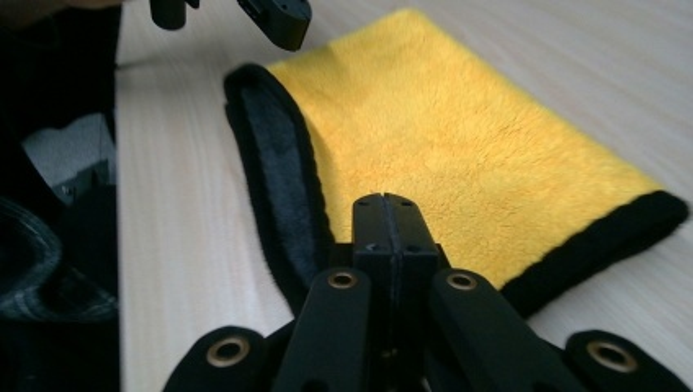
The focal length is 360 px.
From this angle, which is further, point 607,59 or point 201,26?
point 201,26

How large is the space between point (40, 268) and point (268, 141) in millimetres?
220

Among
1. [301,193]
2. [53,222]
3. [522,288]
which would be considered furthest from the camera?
[53,222]

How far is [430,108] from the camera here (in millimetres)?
203

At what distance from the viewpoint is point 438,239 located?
0.149m

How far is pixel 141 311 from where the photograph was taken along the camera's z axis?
170mm

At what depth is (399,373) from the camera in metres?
0.076

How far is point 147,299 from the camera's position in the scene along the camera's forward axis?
0.173 metres

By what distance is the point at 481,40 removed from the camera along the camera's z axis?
24.7 cm

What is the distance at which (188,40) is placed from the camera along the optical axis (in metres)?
0.334

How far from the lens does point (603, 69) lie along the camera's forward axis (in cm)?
20.7

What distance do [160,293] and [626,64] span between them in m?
0.286

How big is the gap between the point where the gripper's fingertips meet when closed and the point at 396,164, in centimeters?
7.4

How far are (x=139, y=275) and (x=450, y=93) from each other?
197 millimetres

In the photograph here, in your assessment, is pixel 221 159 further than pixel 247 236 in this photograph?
Yes

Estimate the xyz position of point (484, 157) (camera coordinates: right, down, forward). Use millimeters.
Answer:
(67, -18, 170)

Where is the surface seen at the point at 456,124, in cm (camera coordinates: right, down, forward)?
(5.9, -3.8, 19.0)

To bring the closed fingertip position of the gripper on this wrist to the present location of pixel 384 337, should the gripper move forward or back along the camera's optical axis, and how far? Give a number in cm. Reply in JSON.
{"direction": "back", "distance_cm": 3.7}

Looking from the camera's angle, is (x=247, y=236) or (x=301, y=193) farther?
(x=247, y=236)

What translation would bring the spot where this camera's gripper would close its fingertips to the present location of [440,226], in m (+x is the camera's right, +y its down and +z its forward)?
(0.032, 0.007, 0.041)

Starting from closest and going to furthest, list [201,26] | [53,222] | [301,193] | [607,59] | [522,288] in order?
[522,288]
[301,193]
[607,59]
[53,222]
[201,26]

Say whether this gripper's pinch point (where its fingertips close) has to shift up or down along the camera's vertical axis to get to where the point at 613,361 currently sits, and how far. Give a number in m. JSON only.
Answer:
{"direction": "down", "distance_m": 0.017}

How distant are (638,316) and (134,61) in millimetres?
403

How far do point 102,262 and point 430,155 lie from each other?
272 mm

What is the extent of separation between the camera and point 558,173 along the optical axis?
0.155 meters

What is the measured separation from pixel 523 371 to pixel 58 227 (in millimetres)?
381

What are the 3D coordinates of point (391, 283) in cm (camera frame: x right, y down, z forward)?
(0.9, 1.8, 7.3)
